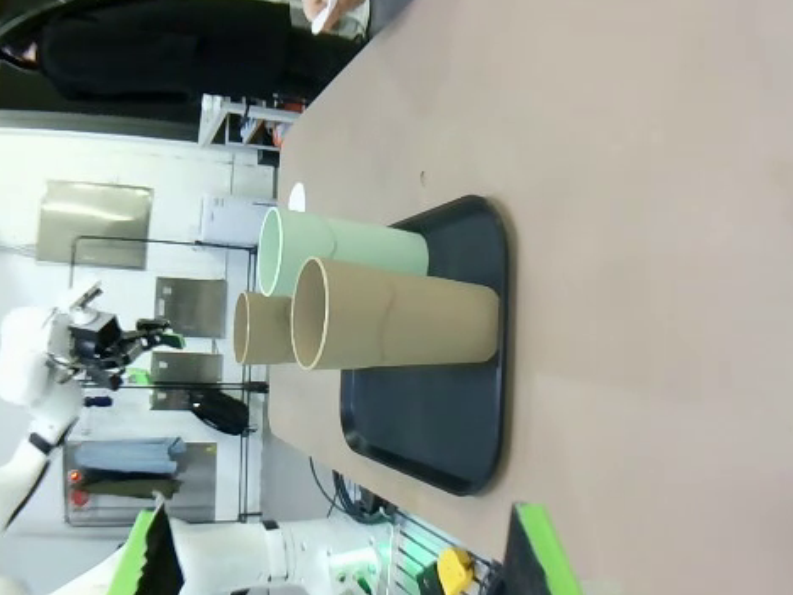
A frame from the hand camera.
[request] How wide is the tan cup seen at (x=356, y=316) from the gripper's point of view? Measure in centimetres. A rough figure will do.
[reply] approx. 7 centimetres
